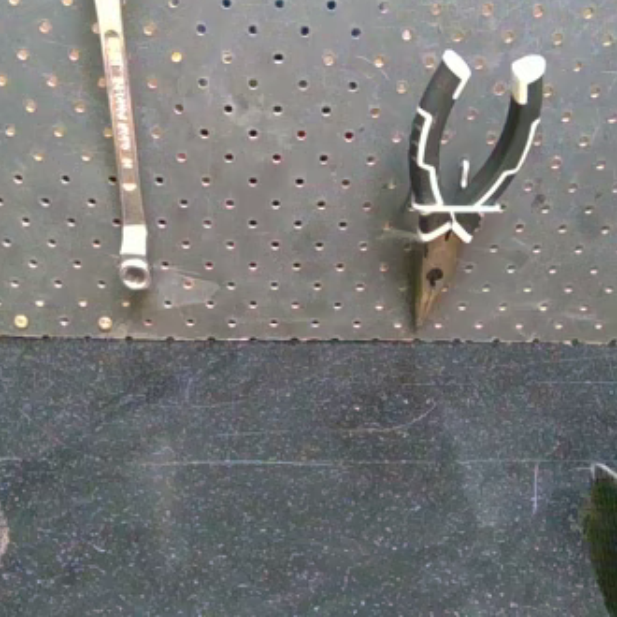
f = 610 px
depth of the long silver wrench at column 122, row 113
approx. 30.7 cm
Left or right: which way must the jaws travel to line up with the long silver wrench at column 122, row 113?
left
